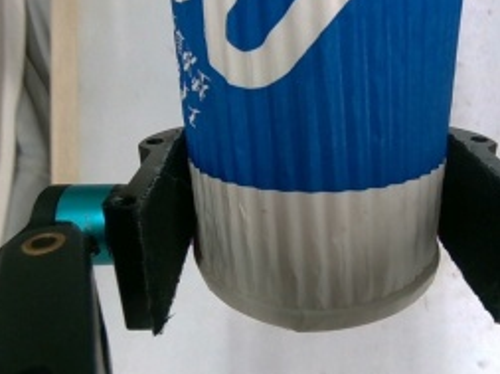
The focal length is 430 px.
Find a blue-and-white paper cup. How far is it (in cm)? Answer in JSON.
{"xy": [317, 24], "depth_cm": 6.3}
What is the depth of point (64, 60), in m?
0.206
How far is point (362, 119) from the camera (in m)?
0.069
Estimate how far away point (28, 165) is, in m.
0.254
